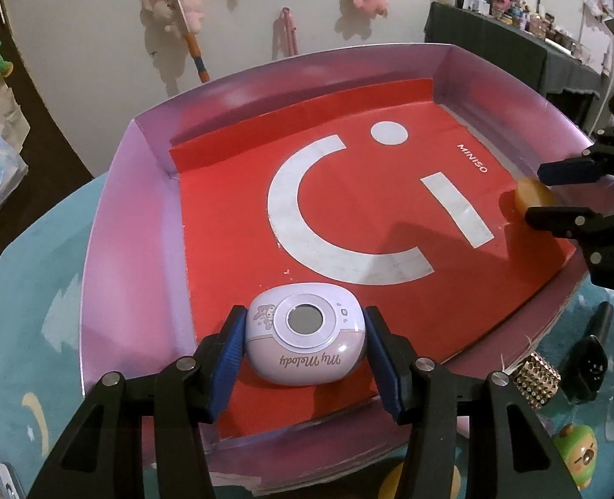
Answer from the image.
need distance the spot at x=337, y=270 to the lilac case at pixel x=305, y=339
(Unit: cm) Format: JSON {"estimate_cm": 5.6}
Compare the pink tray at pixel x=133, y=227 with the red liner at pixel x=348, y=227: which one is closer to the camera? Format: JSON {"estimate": "pink tray"}
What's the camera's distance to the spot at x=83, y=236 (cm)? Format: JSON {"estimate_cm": 19.1}
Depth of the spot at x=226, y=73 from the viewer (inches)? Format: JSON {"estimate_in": 34.4}
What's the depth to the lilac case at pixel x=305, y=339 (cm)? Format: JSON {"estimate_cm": 9.8}
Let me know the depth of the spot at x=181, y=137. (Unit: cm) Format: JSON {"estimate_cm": 18.6}
